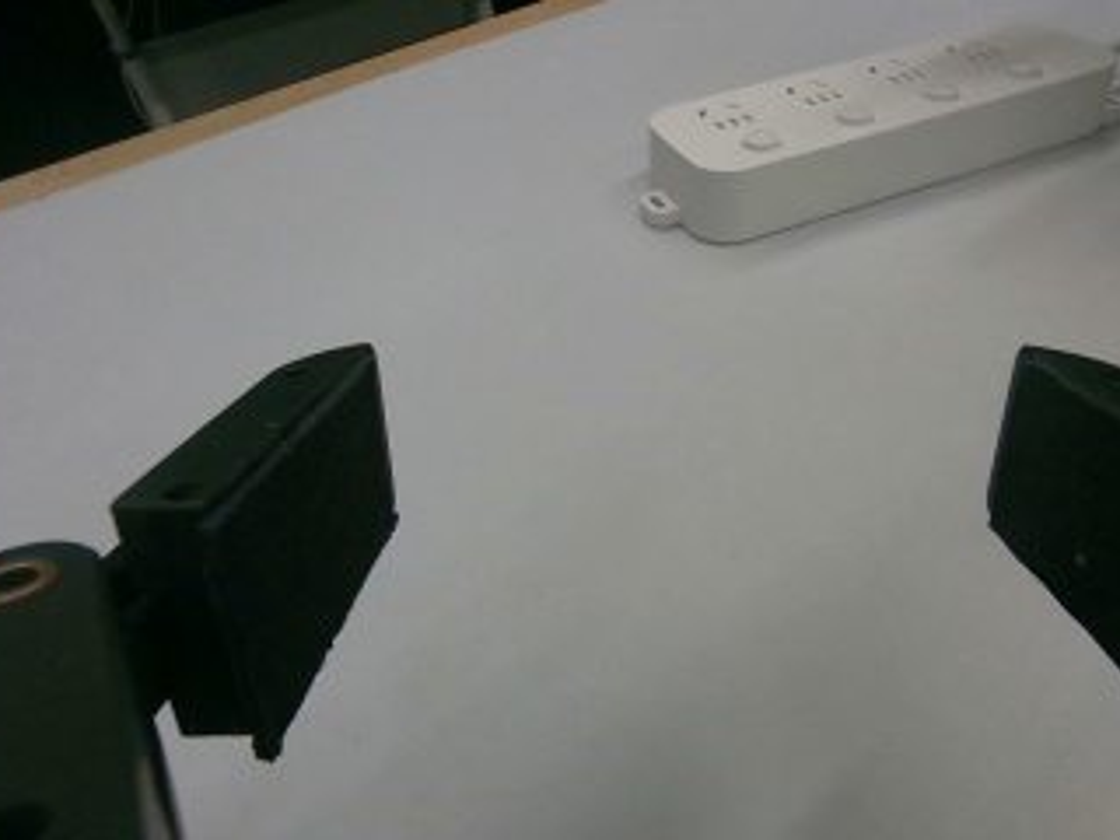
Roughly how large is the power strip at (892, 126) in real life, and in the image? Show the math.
True size: about 20.0 cm
Edge pixels: (653, 187), (1111, 72)
Size in pixels = sqrt((1111 - 653)^2 + (187 - 72)^2) = 472 px
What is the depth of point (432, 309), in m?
0.288
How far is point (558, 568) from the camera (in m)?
0.198
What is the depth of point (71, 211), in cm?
37.3
